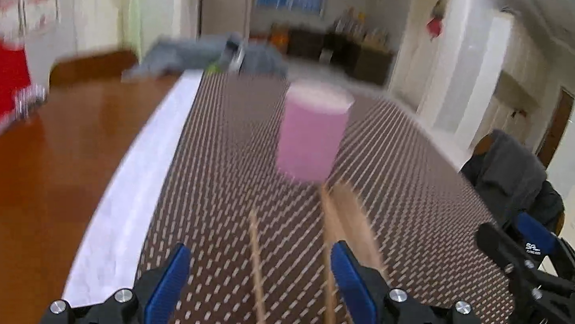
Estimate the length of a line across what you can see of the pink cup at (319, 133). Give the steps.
True span: about 7.6 cm
Edges: (281, 123), (341, 140)
Apparent span = sqrt((341 - 281)^2 + (140 - 123)^2) = 62 px
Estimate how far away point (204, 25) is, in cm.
295.5
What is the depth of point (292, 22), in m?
3.824
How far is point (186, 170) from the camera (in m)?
0.314
